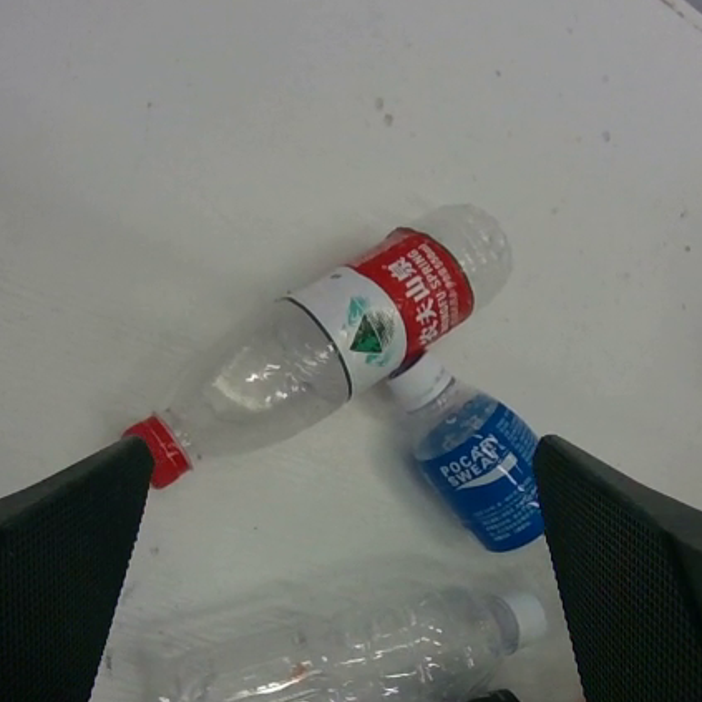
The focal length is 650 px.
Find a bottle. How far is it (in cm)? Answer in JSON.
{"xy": [331, 337], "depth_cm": 30.6}
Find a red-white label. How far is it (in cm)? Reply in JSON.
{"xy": [419, 274], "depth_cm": 32.9}
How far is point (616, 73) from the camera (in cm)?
48.7
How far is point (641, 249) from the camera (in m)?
0.48
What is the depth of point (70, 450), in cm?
31.1
